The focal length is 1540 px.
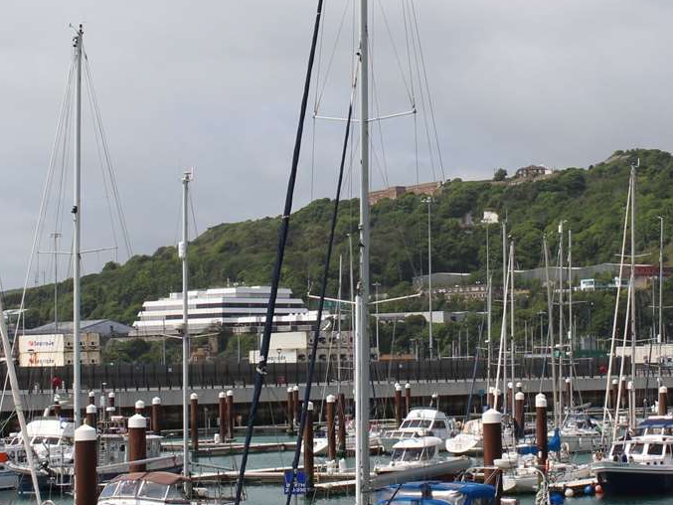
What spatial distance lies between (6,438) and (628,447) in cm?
2919

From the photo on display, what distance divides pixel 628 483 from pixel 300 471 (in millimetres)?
12393

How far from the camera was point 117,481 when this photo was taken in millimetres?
42551

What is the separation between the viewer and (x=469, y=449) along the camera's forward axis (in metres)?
69.3

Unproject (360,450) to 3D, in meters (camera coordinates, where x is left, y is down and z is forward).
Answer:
(-0.49, 4.04, 31.65)

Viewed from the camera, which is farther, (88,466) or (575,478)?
(575,478)

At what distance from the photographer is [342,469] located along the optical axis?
6400cm

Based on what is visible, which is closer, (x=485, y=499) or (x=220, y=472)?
(x=485, y=499)

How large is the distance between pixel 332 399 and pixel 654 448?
49.7 feet

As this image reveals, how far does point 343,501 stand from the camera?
57.5 m

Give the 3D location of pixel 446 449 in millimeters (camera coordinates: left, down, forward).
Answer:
(-4814, 8575, 67318)

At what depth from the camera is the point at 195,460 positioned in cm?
6151

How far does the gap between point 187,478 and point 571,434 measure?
119 feet

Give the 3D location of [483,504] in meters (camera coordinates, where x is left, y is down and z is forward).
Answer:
(-3.17, 5.41, 33.31)

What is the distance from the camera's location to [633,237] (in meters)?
70.6

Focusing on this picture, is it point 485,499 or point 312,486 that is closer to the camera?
point 485,499

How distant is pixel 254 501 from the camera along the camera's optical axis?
59.1 metres

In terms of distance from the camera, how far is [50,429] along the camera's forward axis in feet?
213

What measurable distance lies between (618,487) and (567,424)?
72.0 feet

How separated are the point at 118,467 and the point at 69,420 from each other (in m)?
18.5

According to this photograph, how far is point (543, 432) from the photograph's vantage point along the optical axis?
55806mm
